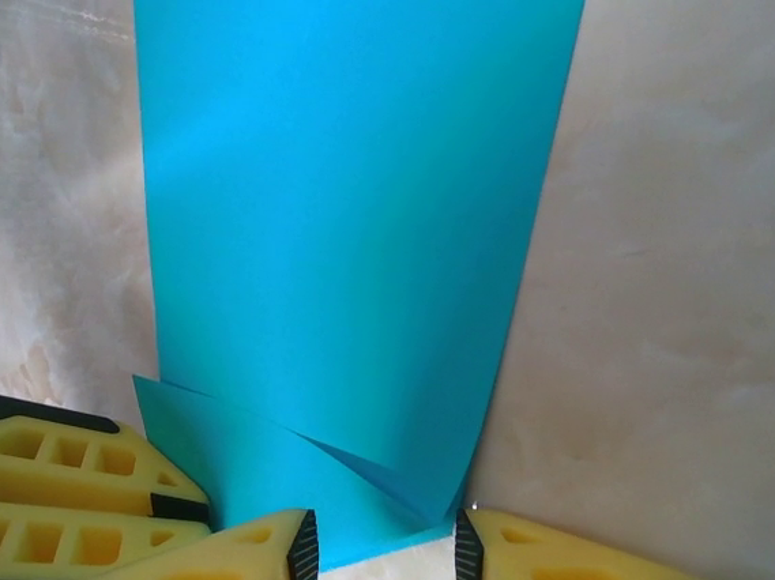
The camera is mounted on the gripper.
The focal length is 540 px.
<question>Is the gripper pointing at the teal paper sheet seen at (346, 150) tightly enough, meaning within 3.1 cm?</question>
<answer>No</answer>
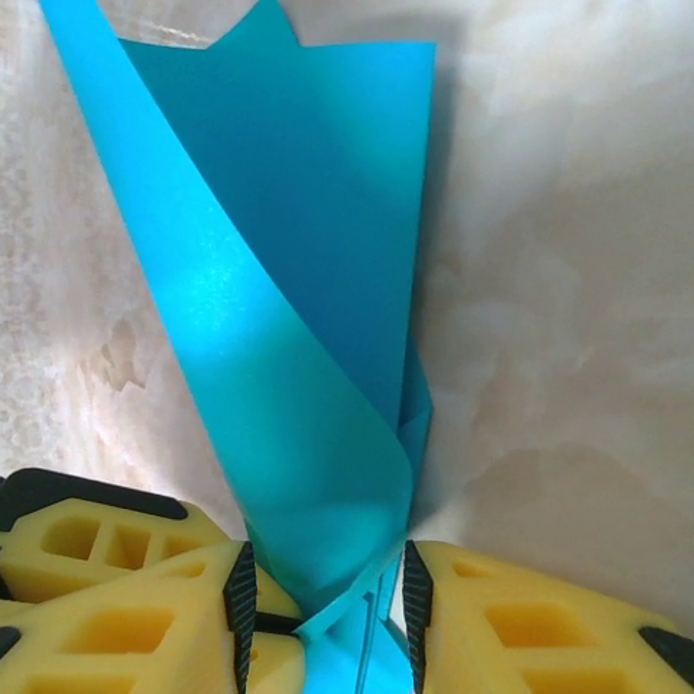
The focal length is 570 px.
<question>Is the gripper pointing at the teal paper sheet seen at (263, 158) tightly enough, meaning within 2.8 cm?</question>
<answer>No</answer>
